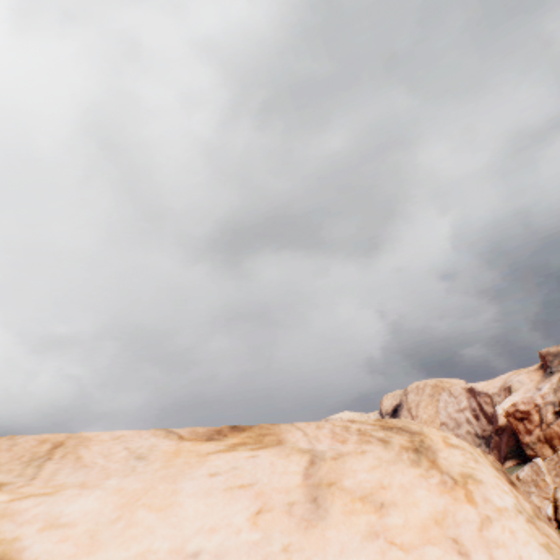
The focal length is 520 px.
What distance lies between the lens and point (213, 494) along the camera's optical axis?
4922 millimetres

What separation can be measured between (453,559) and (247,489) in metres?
2.11

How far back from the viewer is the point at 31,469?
500 centimetres

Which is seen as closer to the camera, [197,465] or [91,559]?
[91,559]

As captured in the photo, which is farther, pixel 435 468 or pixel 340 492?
pixel 435 468

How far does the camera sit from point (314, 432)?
252 inches

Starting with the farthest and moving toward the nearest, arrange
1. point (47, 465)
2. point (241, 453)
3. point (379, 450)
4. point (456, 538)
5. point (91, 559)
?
point (379, 450), point (241, 453), point (47, 465), point (456, 538), point (91, 559)

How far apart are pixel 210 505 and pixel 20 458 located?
1.88 metres

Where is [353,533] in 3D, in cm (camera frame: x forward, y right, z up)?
(465, 70, -245)

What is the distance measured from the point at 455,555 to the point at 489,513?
0.94 metres

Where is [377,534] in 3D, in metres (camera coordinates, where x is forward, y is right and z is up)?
(4.68, 0.95, -2.49)

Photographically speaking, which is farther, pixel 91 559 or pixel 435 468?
pixel 435 468

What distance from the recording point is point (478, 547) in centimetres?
468

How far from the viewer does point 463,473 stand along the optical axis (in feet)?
19.4

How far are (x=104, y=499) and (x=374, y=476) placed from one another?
277cm

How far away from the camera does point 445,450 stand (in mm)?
6360

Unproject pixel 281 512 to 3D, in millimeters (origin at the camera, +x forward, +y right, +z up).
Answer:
(4809, 31, -2265)

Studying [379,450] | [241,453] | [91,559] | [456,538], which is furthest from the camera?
[379,450]

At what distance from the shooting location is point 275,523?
15.2 feet

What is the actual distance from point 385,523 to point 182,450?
2.29m

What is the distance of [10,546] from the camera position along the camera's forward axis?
4053mm

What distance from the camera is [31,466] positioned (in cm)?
505

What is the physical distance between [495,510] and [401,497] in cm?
112
